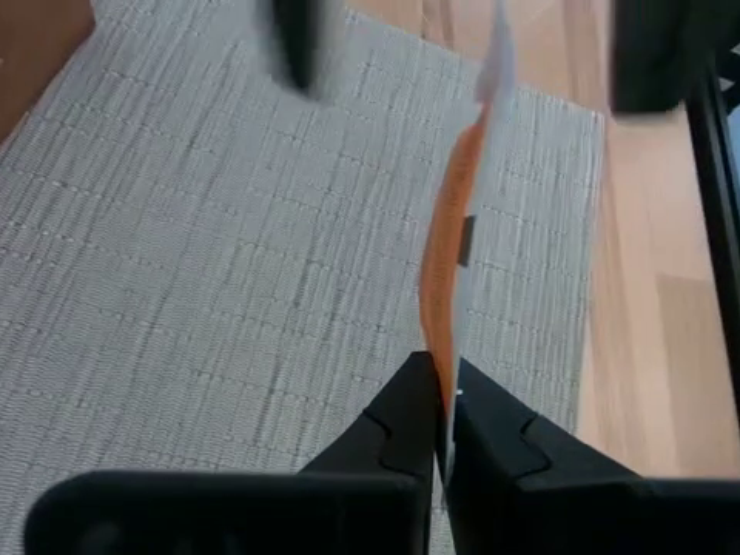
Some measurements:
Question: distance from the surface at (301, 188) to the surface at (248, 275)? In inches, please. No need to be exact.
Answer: Just about 2in.

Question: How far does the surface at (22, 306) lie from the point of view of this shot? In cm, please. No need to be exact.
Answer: Its depth is about 17cm.

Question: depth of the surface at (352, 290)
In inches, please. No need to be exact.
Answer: Roughly 8in from the viewpoint.

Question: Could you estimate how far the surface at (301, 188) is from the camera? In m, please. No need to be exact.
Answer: The camera is 0.22m from the surface at (301, 188).

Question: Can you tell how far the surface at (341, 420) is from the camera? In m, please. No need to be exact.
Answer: Somewhere near 0.19m.

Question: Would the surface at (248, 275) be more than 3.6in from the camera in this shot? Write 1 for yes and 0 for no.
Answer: 1

